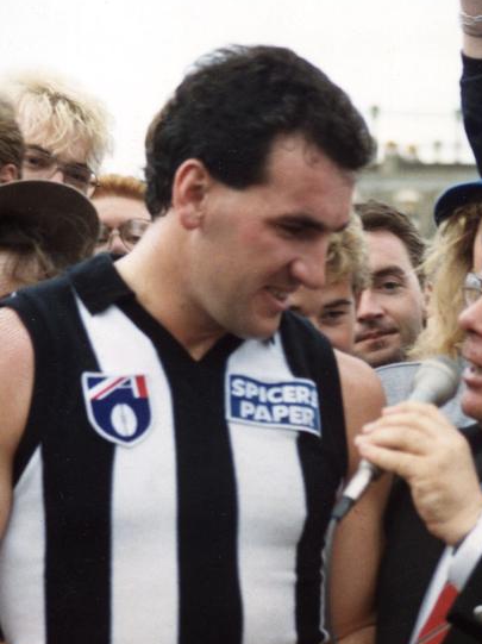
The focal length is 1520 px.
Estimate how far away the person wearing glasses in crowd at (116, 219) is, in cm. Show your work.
Edge pixels: (121, 175), (121, 256)
Real size ≈ 27.8 cm
Size in the image = 256 - 175 = 81 px
Depth = focal length * real size / size in the image = 1520 * 27.8 / 81 = 521.7 cm
